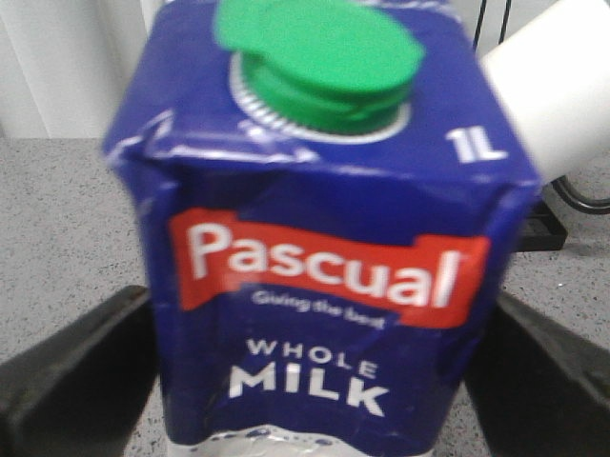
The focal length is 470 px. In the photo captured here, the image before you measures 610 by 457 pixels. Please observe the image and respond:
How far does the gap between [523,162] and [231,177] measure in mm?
47

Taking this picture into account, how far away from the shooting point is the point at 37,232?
0.359 metres

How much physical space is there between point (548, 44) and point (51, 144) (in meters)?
0.437

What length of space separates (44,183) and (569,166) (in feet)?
1.338

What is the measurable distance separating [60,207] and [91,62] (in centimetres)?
14.6

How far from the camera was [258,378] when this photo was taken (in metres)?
0.105

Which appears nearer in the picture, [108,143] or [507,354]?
[108,143]

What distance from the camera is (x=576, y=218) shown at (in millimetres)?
371

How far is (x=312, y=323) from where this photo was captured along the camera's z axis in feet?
0.301

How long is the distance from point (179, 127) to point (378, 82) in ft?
0.099

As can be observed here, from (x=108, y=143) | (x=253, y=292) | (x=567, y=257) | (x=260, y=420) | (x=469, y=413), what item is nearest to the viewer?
(x=108, y=143)

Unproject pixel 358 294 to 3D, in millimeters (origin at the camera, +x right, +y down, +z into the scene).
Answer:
(10, 16, 85)

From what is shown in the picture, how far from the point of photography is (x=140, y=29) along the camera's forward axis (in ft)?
1.417

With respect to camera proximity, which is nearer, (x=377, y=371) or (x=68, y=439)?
(x=68, y=439)

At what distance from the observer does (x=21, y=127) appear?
484 millimetres

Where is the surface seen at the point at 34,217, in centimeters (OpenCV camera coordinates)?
(-21.5, 0.8, 37.4)

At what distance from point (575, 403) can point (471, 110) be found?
1.89 inches

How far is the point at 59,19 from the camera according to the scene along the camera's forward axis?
1.352 ft

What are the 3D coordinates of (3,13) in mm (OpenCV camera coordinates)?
(-263, -169, 408)

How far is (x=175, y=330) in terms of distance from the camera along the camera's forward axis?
0.090 metres

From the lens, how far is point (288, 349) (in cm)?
9.8

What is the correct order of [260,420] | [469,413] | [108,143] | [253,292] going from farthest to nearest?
[469,413], [260,420], [253,292], [108,143]

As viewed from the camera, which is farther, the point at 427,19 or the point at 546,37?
the point at 546,37
